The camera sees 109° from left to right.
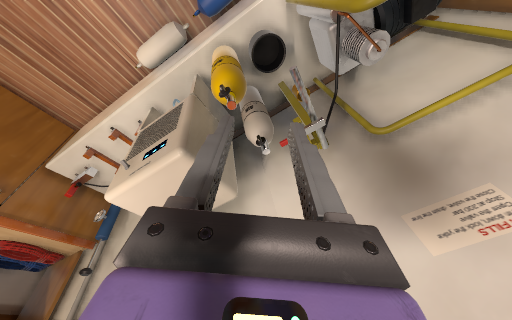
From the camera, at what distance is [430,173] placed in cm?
47.2

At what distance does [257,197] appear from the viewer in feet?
2.336

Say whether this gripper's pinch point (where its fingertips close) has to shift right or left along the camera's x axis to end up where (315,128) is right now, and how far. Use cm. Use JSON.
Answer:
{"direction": "right", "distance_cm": 14.9}

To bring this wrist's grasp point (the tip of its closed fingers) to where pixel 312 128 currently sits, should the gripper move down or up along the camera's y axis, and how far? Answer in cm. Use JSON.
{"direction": "up", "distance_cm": 5.2}

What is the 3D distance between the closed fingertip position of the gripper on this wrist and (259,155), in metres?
0.689

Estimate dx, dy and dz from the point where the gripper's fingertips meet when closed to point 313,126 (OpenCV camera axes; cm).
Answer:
(14.2, -5.7, 30.5)

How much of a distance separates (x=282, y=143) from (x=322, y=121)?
0.375 feet

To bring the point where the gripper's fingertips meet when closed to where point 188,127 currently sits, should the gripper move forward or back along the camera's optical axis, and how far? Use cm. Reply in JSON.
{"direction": "forward", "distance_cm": 35.7}

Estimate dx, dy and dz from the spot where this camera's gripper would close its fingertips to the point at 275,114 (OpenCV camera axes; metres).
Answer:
(0.099, -0.215, 0.818)

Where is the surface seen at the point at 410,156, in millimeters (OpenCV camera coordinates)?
(438, -10, 521)

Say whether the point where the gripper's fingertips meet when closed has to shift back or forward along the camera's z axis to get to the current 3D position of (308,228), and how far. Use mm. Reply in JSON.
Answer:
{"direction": "back", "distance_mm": 104}

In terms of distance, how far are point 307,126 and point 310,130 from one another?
1.4cm

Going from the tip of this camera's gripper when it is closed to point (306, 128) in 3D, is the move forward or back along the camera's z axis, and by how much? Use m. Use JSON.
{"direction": "forward", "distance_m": 0.307}

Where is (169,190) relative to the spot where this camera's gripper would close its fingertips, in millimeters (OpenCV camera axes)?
(-251, 116, 356)

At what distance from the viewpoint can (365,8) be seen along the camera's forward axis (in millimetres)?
353

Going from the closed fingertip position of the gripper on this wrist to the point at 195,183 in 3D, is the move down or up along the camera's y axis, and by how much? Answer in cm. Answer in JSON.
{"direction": "down", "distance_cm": 4.0}

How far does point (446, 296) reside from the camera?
34.3 centimetres

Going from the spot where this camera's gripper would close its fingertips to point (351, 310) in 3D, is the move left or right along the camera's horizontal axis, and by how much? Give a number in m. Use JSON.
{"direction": "right", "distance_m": 0.018}

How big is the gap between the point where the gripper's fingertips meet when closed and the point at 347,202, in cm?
47.5
